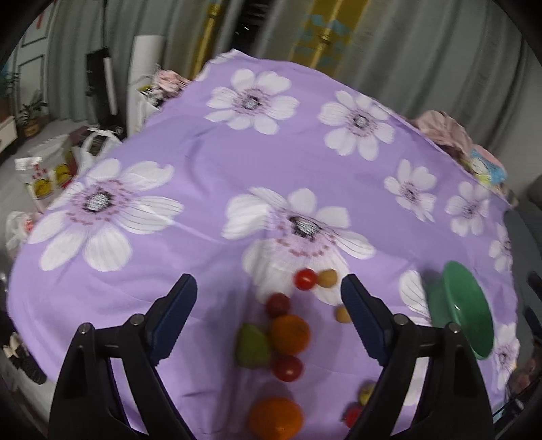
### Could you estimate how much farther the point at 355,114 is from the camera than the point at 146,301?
about 36.3 cm

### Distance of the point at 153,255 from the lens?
about 21.1 cm

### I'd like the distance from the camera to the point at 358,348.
about 20.3 cm

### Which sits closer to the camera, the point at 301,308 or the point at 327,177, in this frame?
the point at 301,308

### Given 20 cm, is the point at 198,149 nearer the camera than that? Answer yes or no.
no

